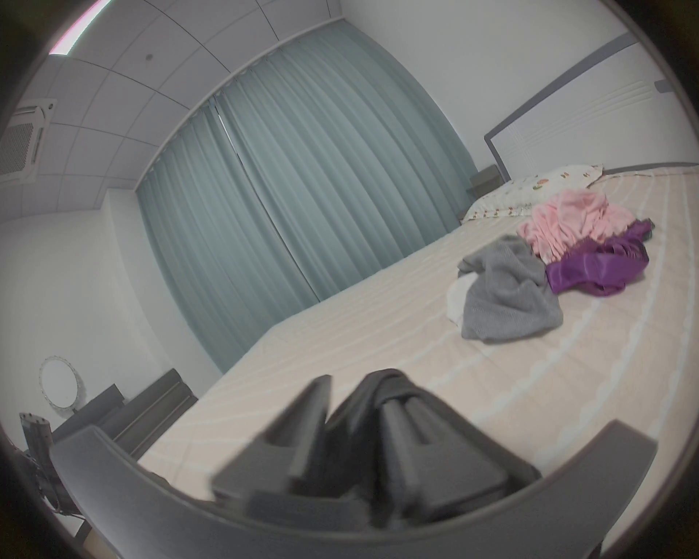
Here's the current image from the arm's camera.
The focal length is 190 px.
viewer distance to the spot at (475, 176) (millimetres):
1215
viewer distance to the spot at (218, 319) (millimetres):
1739
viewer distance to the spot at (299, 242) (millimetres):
1482
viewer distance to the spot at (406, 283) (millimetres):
667
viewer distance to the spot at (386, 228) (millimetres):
1398
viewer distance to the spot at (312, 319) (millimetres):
917
